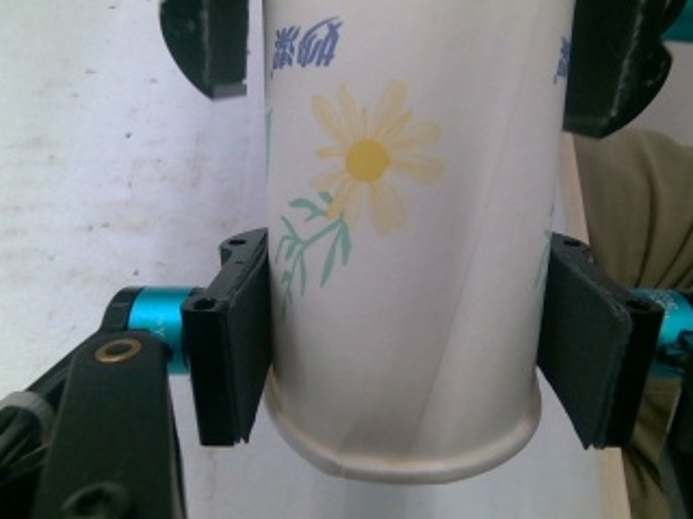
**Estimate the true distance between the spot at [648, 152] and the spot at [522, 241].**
~0.284 metres

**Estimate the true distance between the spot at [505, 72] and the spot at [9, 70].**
~0.265 metres

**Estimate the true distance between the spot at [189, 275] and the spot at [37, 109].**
~0.120 metres

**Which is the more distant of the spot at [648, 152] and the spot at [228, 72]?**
the spot at [648, 152]

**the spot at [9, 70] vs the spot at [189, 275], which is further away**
the spot at [9, 70]

